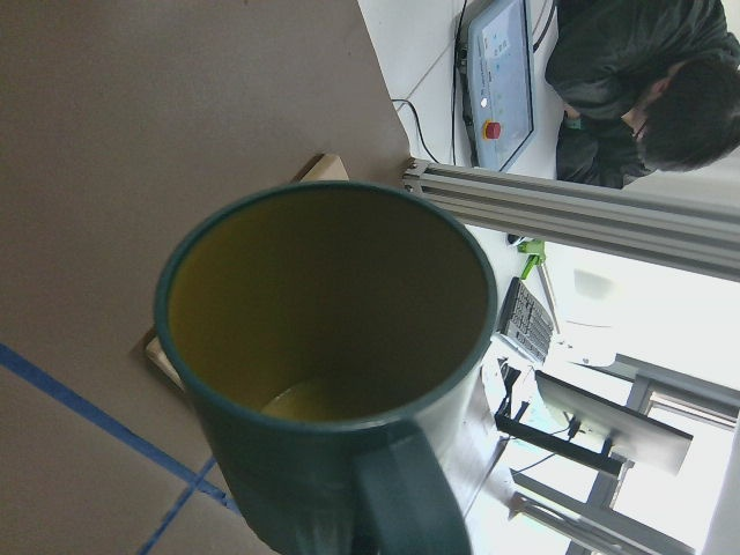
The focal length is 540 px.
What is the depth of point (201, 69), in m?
0.38
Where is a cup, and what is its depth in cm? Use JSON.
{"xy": [312, 430], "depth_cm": 9.3}
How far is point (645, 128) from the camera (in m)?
1.12
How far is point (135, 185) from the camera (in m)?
0.36
